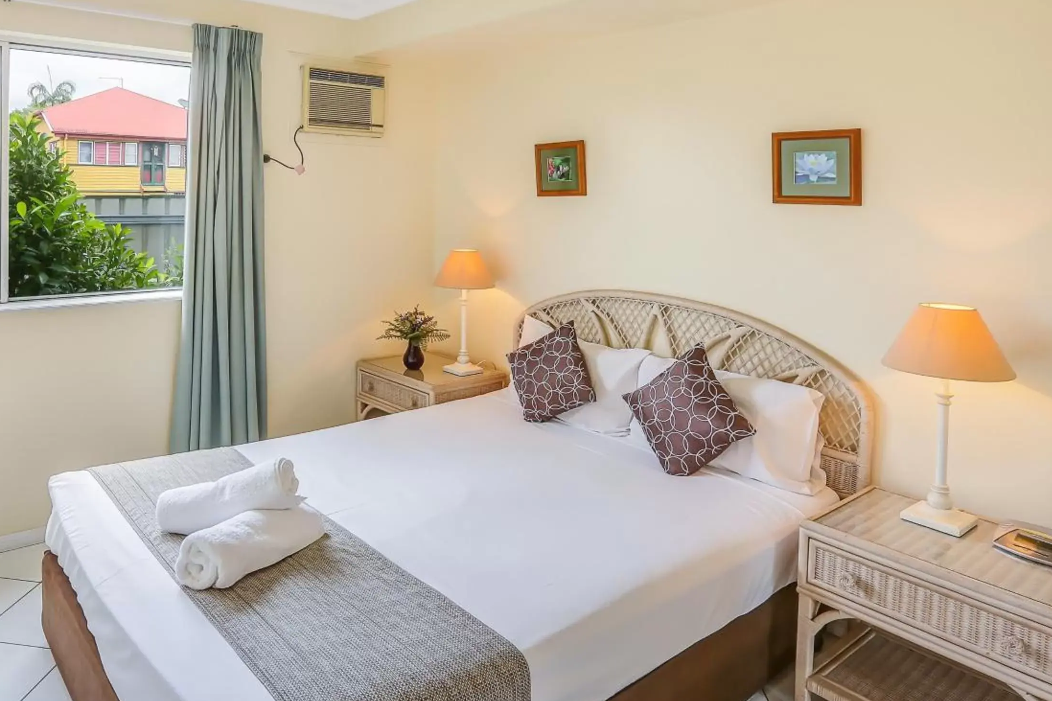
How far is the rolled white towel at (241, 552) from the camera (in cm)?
209.2
